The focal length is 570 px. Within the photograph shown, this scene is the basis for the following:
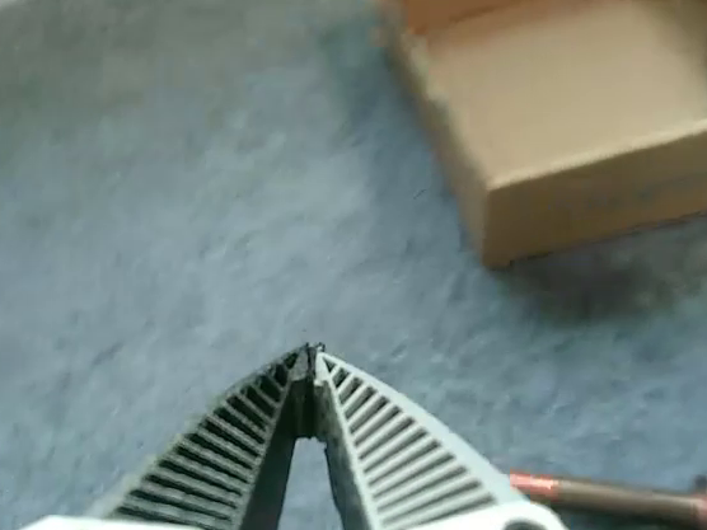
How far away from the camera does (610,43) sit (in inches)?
10.32

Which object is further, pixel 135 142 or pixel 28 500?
pixel 135 142

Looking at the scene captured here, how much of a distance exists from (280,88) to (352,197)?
85mm

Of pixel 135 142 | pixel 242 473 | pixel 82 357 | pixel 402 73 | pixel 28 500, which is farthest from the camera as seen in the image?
pixel 135 142

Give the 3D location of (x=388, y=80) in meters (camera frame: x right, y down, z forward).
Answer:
(0.017, -0.091, 0.284)

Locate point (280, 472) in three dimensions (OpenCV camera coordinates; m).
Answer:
(-0.013, 0.038, 0.105)

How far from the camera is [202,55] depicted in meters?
0.321

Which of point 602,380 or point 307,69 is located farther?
point 307,69

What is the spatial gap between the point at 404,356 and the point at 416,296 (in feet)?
0.080

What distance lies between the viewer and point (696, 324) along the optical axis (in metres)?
0.191

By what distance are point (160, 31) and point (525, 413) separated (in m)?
0.295

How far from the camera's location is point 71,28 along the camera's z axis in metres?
0.360

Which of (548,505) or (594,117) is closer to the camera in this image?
(548,505)

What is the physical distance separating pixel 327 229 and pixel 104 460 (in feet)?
0.399

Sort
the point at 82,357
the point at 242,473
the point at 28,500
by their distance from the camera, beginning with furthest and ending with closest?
the point at 82,357 → the point at 28,500 → the point at 242,473

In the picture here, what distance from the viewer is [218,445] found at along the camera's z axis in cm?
9.5

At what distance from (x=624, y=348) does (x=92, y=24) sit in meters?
0.350

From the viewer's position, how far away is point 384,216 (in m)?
0.240

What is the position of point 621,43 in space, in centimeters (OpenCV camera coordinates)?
(12.0, -9.9, 26.1)

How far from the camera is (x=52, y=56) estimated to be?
13.74 inches

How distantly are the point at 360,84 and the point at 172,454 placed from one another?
0.230 meters

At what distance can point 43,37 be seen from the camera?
0.362m

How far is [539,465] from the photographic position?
17.8 centimetres
